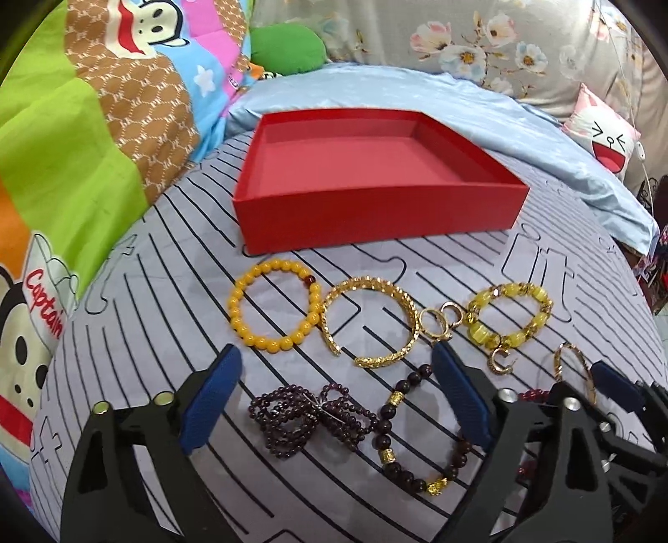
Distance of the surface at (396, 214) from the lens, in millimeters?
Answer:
175
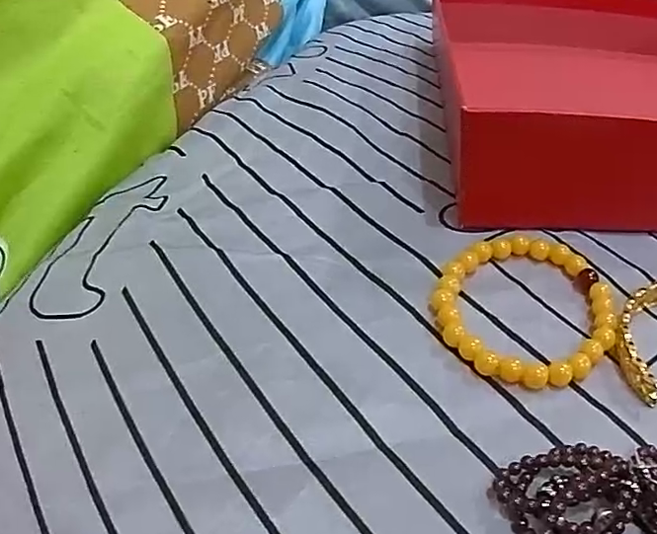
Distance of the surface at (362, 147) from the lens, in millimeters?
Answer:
285
